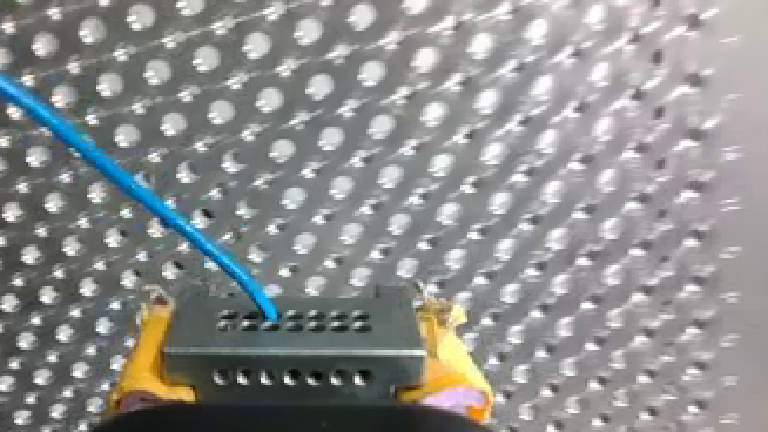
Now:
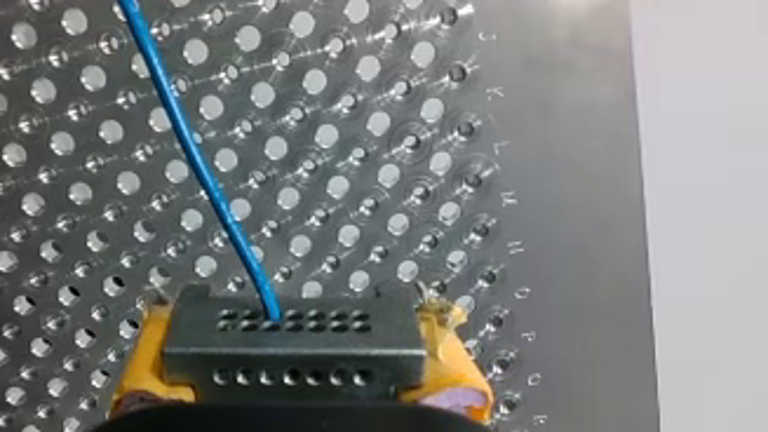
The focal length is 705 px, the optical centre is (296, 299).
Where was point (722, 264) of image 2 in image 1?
out of view
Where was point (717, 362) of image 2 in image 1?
out of view
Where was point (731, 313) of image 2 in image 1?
out of view
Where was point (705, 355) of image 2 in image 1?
out of view
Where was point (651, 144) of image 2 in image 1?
out of view
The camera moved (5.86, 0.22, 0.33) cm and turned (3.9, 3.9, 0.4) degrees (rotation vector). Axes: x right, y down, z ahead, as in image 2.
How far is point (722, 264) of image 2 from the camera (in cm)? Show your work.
Match in image 1: out of view, so can't triangulate
Depth ≈ 31.8 cm
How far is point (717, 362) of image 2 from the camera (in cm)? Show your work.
Match in image 1: out of view, so can't triangulate
Depth ≈ 33.4 cm
